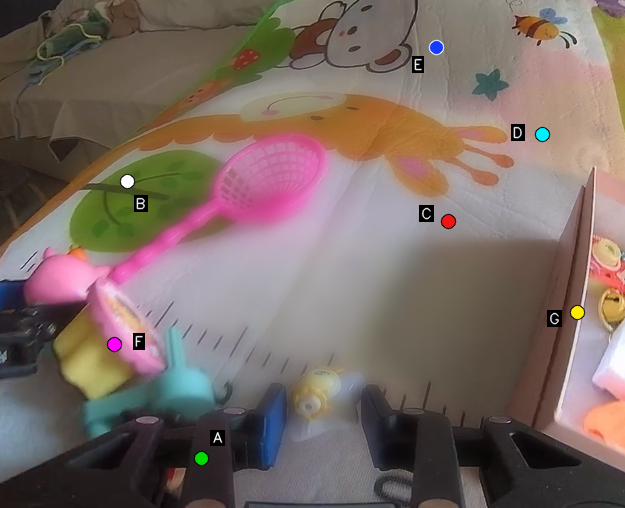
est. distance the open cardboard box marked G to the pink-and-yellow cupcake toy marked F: 0.187 metres
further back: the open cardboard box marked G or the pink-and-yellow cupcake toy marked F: the pink-and-yellow cupcake toy
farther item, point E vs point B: point E
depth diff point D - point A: 0.295 metres
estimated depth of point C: 0.271 metres
